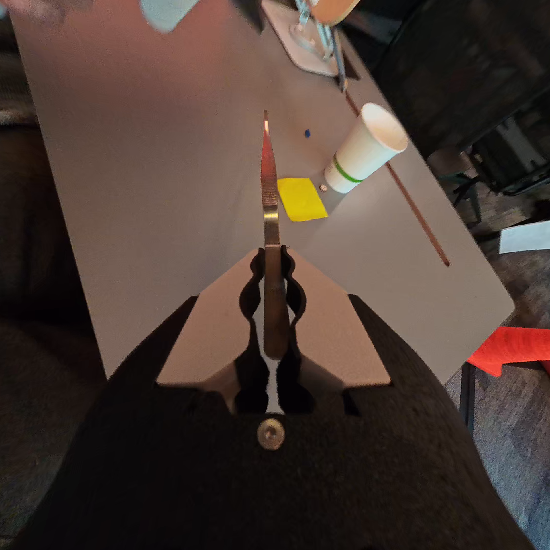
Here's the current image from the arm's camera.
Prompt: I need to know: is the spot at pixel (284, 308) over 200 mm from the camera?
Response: no

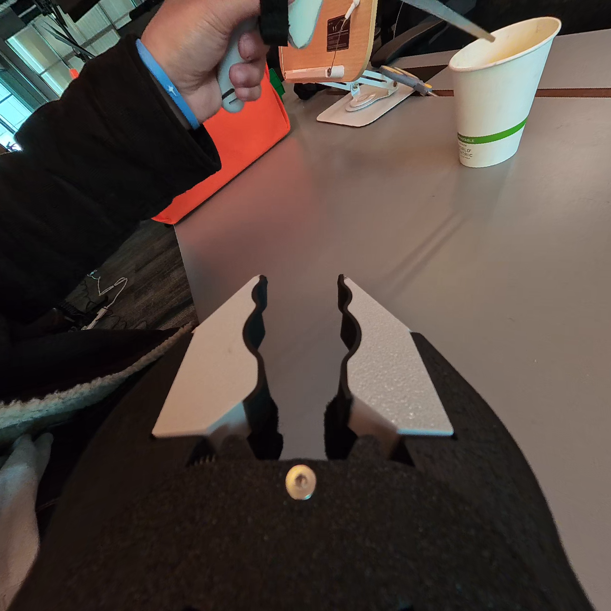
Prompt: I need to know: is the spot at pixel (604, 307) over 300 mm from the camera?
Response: no

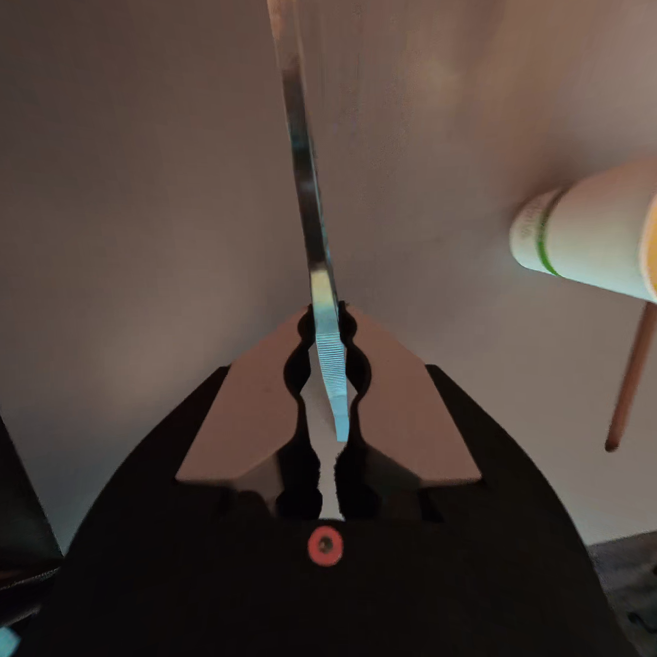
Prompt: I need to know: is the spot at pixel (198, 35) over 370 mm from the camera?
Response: no

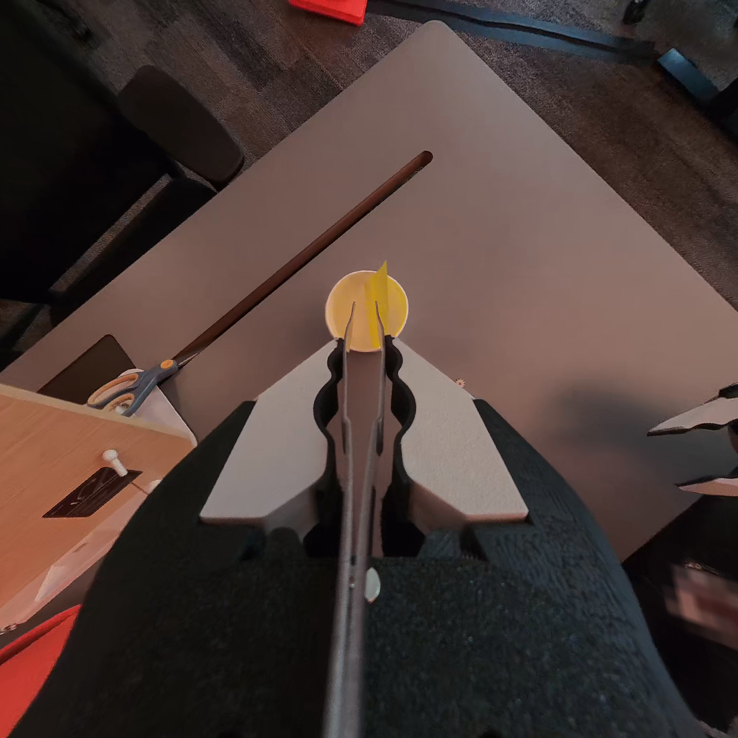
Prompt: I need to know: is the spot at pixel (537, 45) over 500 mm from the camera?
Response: yes

